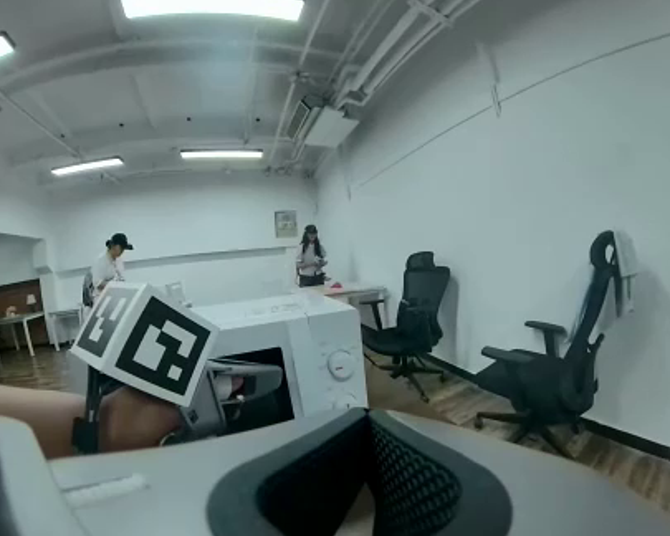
[request] Find the microwave. Give the pixel, then the depth in inches. Don't guess: give "NOT_FOUND" if it isn't shown.
[reply] column 315, row 336, 14.7 in
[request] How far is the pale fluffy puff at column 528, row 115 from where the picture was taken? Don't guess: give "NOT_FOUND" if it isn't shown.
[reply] NOT_FOUND
[request] Does the point at column 283, row 255 fall at a range of less than 100 in from the camera? Yes or no?
[reply] No
